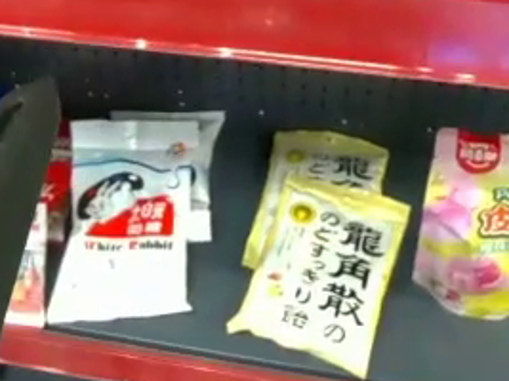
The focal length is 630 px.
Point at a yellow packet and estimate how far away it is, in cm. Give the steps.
Position in the image: (311, 307)
Edges: (271, 252), (386, 292)
Span in pixels = √((386 − 271)² + (292 − 252)²) = 122 px
Physical span ≈ 11.8 cm
Distance = focal length × physical span ÷ span in pixels = 630 × 11.8 ÷ 122 = 60.9 cm
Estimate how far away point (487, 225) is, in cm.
54.1
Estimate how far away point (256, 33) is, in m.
0.276
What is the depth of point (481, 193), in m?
0.524
